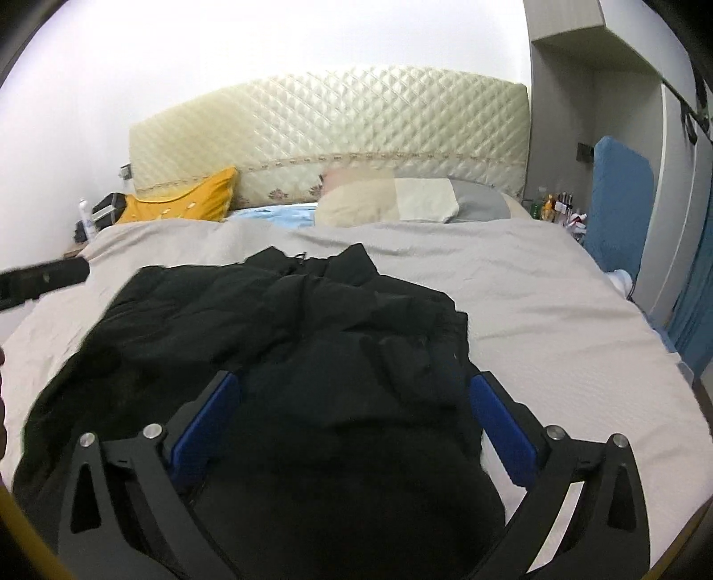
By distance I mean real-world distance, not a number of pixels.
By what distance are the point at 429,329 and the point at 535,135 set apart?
42.29 inches

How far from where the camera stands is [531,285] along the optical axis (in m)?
0.420

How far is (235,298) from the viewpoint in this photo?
23.9 centimetres

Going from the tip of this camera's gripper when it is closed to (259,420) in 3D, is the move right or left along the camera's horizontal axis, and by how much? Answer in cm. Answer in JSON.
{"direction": "left", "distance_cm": 6.8}

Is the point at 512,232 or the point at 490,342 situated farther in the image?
the point at 512,232

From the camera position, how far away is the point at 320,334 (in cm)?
22.6

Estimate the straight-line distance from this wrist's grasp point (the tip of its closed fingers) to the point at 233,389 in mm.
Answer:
59

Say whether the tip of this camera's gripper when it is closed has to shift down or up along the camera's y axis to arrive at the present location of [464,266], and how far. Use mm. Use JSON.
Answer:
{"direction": "up", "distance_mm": 89}

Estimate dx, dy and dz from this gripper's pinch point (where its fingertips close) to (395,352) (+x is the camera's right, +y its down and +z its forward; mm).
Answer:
(30, 8, 75)

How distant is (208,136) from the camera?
2.773 ft

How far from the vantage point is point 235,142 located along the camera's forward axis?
34.10 inches

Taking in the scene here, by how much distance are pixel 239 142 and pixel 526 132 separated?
1118mm

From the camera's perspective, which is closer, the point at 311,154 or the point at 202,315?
the point at 202,315

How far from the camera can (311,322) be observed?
9.46 inches

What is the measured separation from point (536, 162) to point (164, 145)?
1.575 meters

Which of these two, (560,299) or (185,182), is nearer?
(560,299)

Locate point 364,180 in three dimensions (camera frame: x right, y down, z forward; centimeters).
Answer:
(3.1, -34.5, 78.3)

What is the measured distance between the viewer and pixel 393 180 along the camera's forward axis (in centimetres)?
76.7

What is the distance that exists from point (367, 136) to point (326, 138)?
0.149 m

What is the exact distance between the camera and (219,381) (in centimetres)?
9.7

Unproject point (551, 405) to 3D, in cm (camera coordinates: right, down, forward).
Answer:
(23.6, 13.3, 24.5)

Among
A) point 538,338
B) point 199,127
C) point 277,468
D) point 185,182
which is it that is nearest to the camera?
point 277,468

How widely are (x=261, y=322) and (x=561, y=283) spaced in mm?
522

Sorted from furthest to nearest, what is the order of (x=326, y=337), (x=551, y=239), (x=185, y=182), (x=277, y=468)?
(x=185, y=182) > (x=551, y=239) > (x=326, y=337) > (x=277, y=468)

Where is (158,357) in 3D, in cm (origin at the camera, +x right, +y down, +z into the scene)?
(-16.3, 5.2, 18.1)

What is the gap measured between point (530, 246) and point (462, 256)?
0.188m

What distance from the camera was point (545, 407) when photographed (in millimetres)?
246
